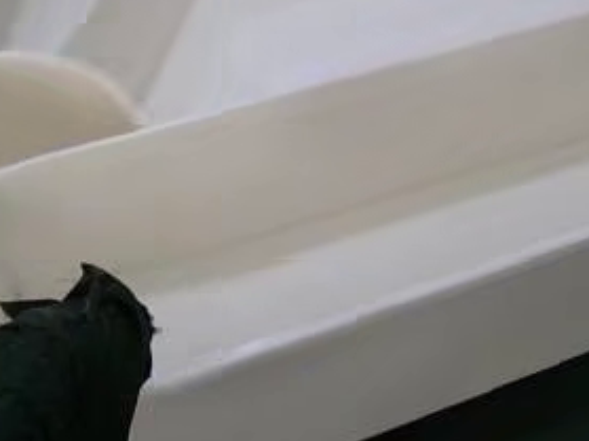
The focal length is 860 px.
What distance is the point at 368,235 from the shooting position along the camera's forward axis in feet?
0.544

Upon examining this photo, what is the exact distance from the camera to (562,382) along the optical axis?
0.477ft

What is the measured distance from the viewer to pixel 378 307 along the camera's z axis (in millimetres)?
113

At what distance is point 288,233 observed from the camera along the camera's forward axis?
6.56 inches

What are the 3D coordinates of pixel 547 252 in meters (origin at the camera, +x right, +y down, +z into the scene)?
(0.039, 0.005, 0.128)

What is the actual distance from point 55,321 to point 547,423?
0.305 ft

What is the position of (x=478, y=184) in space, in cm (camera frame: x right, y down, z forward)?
(3.8, -0.7, 17.4)

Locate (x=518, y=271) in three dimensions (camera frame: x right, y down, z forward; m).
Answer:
(0.034, 0.008, 0.127)

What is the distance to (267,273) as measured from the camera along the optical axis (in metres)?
0.161

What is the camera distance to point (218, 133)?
151mm

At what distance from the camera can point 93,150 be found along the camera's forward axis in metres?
0.144

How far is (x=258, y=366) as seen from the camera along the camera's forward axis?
0.113 meters

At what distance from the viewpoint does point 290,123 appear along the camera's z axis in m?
0.155
